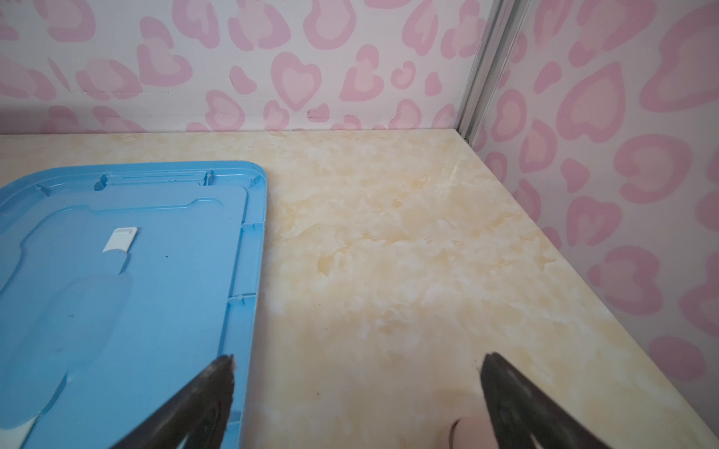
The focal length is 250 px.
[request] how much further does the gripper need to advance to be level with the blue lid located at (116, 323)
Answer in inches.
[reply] 2.7 in
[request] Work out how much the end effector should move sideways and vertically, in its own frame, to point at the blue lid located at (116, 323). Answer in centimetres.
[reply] left 16.7 cm and down 4.9 cm
